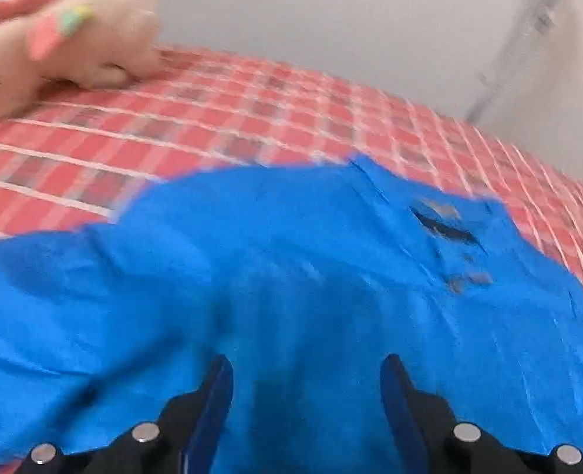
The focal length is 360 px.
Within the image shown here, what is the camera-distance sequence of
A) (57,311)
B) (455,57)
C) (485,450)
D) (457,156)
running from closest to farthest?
1. (485,450)
2. (57,311)
3. (457,156)
4. (455,57)

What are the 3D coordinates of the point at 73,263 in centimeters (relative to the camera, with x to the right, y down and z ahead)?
(-12.5, 1.2, 17.9)

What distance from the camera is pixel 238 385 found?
16.9cm

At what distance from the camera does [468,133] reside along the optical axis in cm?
54.9

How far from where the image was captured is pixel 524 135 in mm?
904

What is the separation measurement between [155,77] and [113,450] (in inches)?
18.84

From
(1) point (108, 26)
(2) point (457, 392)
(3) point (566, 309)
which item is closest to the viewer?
(2) point (457, 392)

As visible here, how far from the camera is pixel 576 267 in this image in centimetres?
36.6

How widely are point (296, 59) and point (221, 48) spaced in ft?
0.683

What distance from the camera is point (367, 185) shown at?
0.304 metres

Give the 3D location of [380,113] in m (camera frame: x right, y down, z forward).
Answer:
(0.126, -0.182, 0.493)

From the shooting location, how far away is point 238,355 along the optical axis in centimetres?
18.1

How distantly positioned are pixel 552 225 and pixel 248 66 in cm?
50.8

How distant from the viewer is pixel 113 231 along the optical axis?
21.6 cm

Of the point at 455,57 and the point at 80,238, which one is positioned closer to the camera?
the point at 80,238

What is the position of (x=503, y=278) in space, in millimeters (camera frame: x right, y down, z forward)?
(191, 33, 285)

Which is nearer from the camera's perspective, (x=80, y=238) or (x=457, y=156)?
(x=80, y=238)

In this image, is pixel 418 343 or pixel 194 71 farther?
pixel 194 71

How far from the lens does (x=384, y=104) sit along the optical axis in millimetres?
526

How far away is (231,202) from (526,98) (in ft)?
3.271

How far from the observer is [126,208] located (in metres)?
0.229

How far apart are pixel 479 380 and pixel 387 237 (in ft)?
0.423

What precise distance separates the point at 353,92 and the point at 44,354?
0.523 metres
